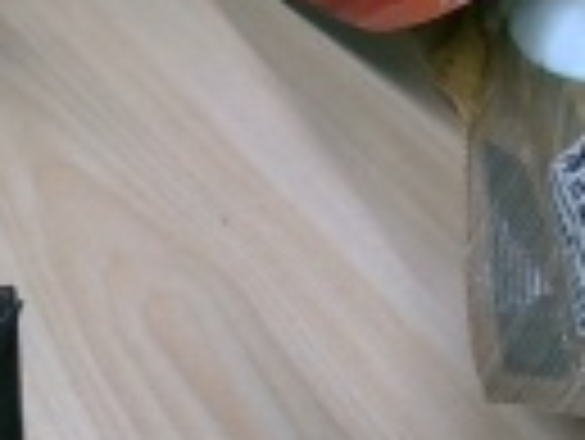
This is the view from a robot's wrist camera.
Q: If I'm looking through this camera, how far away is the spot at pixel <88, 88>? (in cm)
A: Close to 24.2 centimeters.
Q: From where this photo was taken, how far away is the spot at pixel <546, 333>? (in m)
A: Roughly 0.150 meters from the viewpoint.
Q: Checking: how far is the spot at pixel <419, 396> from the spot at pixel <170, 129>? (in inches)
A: Roughly 3.5 inches in a straight line.
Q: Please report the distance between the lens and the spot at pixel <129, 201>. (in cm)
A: It's 21.7 centimeters away.
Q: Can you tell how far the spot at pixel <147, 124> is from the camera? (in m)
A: 0.230 meters or so.
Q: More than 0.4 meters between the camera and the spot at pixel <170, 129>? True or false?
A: false
